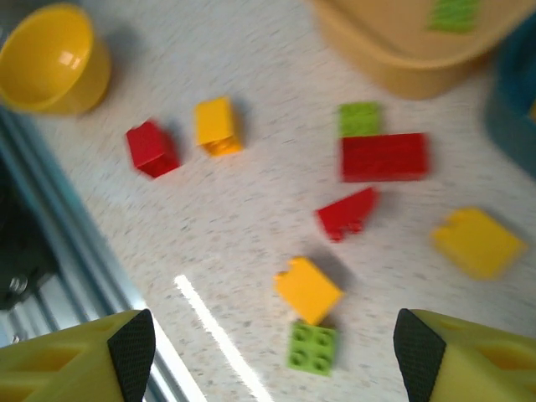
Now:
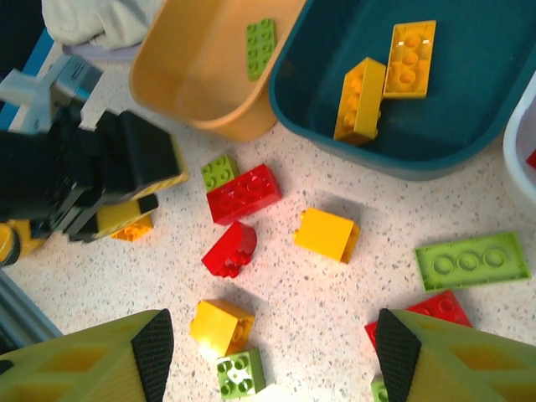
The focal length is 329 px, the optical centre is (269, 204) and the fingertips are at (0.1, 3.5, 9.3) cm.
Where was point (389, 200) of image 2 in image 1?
out of view
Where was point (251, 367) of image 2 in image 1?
[333, 346]
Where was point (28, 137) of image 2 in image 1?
out of view
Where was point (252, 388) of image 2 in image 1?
[328, 368]
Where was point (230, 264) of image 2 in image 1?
[343, 228]
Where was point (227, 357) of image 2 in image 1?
[308, 326]
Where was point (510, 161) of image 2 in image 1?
out of view
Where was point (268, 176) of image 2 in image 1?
[420, 149]
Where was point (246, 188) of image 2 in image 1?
[391, 151]
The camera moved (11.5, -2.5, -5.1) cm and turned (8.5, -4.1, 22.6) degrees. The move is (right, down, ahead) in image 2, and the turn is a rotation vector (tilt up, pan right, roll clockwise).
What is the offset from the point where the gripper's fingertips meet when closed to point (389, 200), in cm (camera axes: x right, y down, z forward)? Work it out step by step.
Match in image 1: out of view, so can't triangulate
Estimated depth ≈ 26.3 cm
Right of the camera = (x - centre x) · depth / focal length = (389 - 269) · 26.3 / 329 = 9.6 cm
Down from the camera = (y - centre y) · depth / focal length = (200 - 204) · 26.3 / 329 = -0.3 cm
Offset = (right, down, depth) - fingertips = (9.6, -0.3, 26.3) - (0.1, 3.5, 9.3) = (9.5, -3.8, 17.0) cm
Would the fingertips close on that exact spot? no
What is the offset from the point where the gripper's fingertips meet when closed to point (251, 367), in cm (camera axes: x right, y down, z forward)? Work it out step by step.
Match in image 1: (333, 346)
Lens distortion: small
Corrected for the turn = (333, 346) rotated by (-8.5, 4.1, -22.6) degrees = (428, 366)
Shift in x = 428 - 251 = 177 px
Pixels from centre = 428 - 269 = 159 px
Depth = (focal length · move right - pixels from centre · move ahead) / shift = (329 · 11.5 - 159 · (-5.1)) / 177 = (3783.5 - (-810.9)) / 177 = 4594.4 / 177 = 26.0 cm
Right of the camera = (x - centre x) · depth / focal length = (251 - 269) · 26.0 / 329 = -1.4 cm
Down from the camera = (y - centre y) · depth / focal length = (367 - 204) · 26.0 / 329 = 12.9 cm
Offset = (right, down, depth) - fingertips = (-1.4, 12.9, 26.0) - (0.1, 3.5, 9.3) = (-1.5, 9.4, 16.7) cm
Would the fingertips close on that exact spot? no
